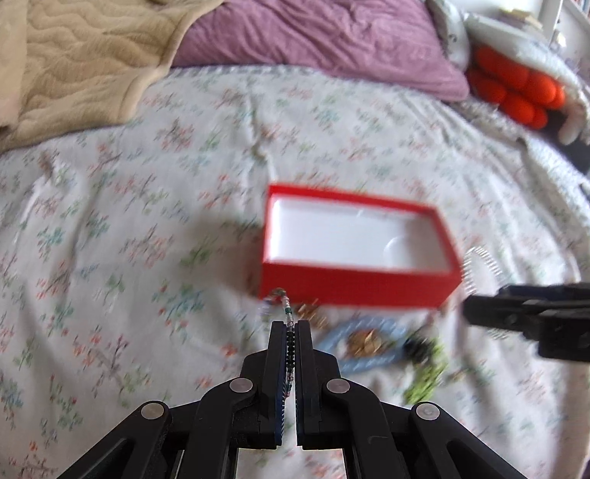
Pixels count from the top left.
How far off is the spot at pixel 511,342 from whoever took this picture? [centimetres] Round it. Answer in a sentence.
In camera coordinates, the spot at pixel 511,342 has a depth of 23 centimetres.
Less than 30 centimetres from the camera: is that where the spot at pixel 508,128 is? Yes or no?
No
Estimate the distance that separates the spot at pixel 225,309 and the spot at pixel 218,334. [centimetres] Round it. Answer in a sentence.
The estimated distance from the spot at pixel 218,334 to the spot at pixel 225,309 is 2 centimetres.
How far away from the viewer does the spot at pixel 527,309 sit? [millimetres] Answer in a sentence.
The camera sees the spot at pixel 527,309 at a depth of 104 millimetres.
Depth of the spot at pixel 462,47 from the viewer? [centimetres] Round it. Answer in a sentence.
In camera coordinates, the spot at pixel 462,47 has a depth of 63 centimetres.
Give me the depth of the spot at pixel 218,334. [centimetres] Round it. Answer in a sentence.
The distance between the lens and the spot at pixel 218,334 is 21 centimetres.
